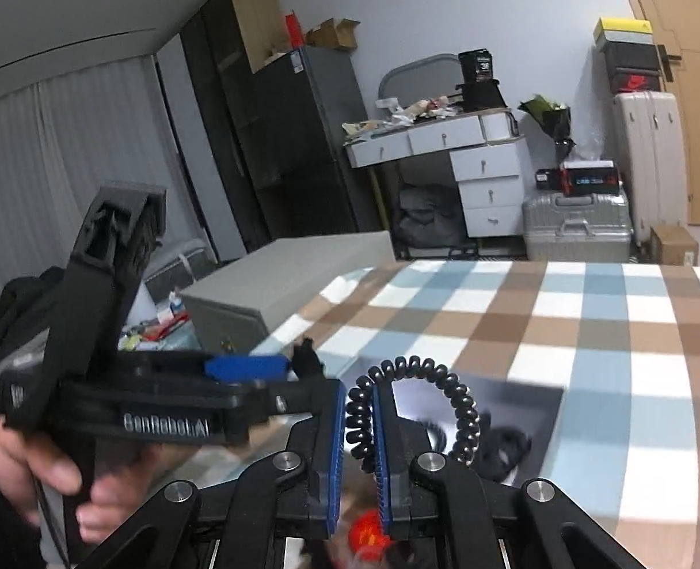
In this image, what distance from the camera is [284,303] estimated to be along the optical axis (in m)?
0.575

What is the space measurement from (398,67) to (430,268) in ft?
6.172

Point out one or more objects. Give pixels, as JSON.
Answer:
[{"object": "black spiral hair tie", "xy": [419, 406]}]

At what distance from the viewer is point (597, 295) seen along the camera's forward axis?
0.382 meters

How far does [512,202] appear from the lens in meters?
1.558

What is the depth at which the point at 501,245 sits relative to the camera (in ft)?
5.614

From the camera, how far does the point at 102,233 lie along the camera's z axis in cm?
12.0

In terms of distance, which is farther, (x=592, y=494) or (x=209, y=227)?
(x=209, y=227)

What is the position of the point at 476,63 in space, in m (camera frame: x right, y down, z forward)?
(0.583, -1.050, 1.361)

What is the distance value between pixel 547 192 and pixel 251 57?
208.8 cm

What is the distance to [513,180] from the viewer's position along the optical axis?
150.9cm

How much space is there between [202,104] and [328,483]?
319.2 cm

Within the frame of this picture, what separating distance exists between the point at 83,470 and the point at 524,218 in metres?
1.534

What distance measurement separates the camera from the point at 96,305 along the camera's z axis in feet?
0.379

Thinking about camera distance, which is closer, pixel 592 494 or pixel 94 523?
pixel 94 523

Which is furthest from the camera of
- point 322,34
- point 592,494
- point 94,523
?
point 322,34

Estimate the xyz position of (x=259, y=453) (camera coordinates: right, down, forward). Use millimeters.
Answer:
(-89, 163, 311)

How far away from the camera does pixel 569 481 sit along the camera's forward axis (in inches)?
7.35
